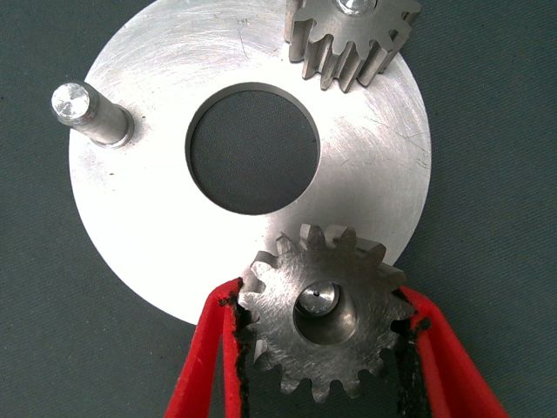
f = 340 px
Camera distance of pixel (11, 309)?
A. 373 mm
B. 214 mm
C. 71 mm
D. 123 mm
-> D.
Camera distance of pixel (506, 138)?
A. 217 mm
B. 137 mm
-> B.
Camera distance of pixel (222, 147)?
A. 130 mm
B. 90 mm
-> A.
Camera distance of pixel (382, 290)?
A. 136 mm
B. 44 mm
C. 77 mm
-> C.
